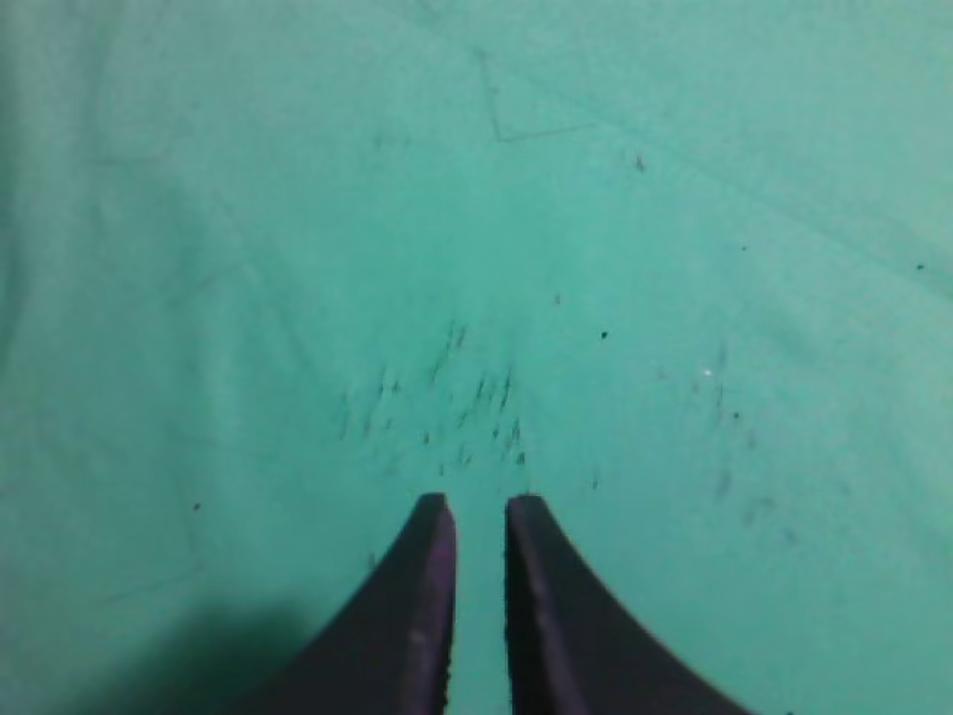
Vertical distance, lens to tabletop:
22.1 centimeters.
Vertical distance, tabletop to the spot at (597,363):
0.0 centimeters.
